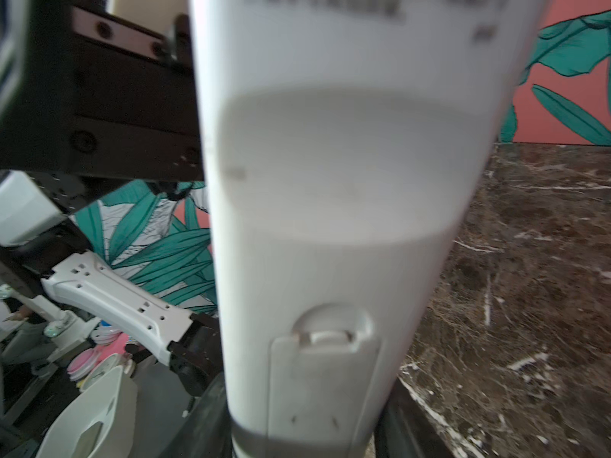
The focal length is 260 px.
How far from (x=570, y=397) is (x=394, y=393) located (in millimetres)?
289

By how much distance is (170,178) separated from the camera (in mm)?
120

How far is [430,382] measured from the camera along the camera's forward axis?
0.301 metres

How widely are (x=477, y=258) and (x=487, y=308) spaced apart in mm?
96

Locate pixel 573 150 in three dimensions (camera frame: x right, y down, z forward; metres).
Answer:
(0.506, -0.140, 0.499)

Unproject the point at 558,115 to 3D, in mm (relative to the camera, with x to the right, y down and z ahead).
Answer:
(519, -219, 544)

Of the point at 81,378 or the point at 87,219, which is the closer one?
the point at 87,219

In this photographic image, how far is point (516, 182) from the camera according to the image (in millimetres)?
507

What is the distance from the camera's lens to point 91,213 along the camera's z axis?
57.6 centimetres

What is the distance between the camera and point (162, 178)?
118 millimetres

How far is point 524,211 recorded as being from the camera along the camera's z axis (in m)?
0.438

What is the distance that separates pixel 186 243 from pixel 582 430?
0.710 meters

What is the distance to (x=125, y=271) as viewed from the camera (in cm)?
63.6

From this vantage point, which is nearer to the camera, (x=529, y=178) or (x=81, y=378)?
(x=529, y=178)

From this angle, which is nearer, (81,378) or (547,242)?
(547,242)

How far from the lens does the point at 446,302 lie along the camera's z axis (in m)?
0.376

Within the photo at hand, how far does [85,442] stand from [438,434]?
0.754 m
